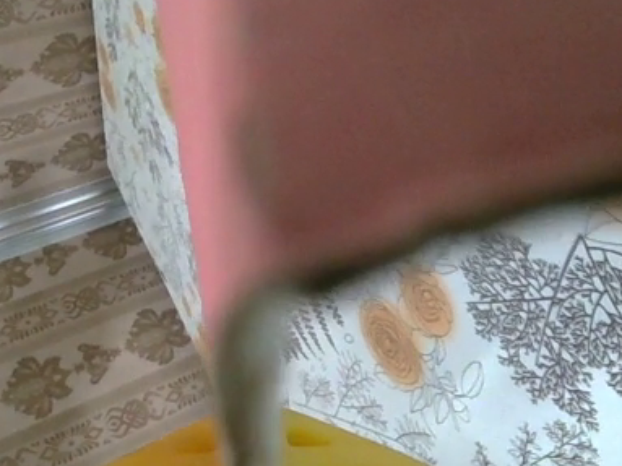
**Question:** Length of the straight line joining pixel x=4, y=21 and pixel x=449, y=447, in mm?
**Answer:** 473

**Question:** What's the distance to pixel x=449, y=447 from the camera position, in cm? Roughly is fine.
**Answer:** 26

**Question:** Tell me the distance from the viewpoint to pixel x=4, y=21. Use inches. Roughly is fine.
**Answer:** 20

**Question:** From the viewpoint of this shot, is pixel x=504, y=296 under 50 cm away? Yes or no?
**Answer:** yes

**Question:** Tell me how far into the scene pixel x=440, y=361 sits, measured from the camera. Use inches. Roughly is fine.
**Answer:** 10

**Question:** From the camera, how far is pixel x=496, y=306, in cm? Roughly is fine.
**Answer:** 20

